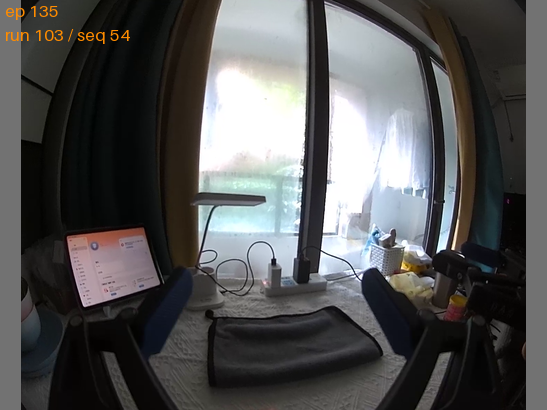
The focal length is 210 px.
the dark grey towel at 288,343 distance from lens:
33.1 centimetres
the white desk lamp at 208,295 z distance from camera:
48.1 centimetres
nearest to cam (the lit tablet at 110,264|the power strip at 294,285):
the lit tablet
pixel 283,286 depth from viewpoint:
54.9 centimetres
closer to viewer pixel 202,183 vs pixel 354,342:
pixel 354,342
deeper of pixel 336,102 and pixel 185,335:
pixel 336,102
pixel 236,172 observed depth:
70.9 centimetres
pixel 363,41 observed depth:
77.4 centimetres
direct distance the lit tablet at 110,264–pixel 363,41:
135.9 centimetres
